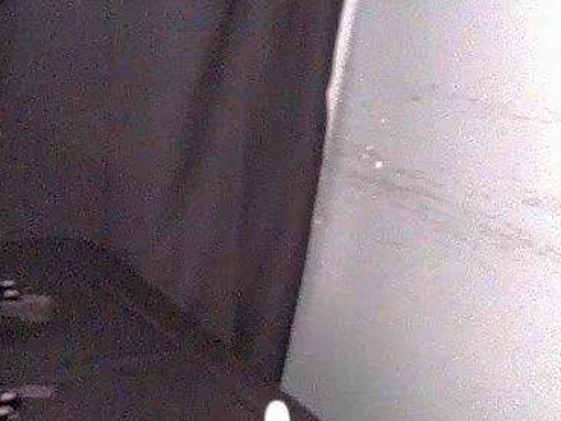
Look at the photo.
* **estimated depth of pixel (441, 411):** 31.5 in
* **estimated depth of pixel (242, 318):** 37.9 in
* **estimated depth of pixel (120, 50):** 31.6 in
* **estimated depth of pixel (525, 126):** 27.9 in
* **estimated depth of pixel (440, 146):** 31.1 in
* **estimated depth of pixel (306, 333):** 38.6 in
